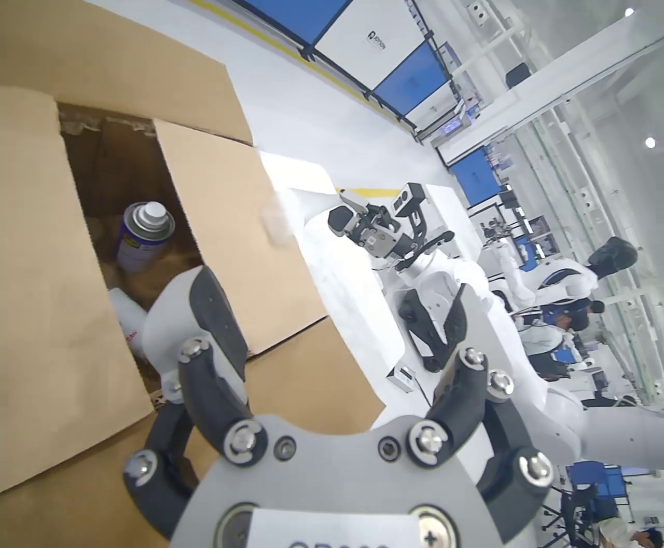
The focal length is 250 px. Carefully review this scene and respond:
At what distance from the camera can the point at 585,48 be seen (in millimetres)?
3762

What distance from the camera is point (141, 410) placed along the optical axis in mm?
139

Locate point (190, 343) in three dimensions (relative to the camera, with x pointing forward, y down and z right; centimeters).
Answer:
(7.9, 2.2, -4.8)

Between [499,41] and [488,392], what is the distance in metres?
7.070

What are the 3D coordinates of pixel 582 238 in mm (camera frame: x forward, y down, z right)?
(5573, -844, 5813)

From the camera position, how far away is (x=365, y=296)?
2.150 ft

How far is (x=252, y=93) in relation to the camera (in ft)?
5.629

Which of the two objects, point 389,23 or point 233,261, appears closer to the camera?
point 233,261

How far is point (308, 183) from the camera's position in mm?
652

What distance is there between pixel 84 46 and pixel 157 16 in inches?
74.59

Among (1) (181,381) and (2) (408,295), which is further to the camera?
(2) (408,295)

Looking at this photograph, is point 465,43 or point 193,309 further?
point 465,43

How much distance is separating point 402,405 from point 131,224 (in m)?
1.765

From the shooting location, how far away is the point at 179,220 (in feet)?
1.104

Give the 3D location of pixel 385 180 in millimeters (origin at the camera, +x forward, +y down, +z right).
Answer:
(3006, -1145, 570)

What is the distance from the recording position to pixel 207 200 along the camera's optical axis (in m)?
0.228

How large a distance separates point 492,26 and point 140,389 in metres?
7.126

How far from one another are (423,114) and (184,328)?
613.6 cm

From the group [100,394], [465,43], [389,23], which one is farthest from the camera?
[465,43]

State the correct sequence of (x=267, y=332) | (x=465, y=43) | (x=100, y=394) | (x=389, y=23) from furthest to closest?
(x=465, y=43) → (x=389, y=23) → (x=267, y=332) → (x=100, y=394)

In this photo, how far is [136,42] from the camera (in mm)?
215

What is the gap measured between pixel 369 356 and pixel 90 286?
529mm

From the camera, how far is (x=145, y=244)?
0.241m
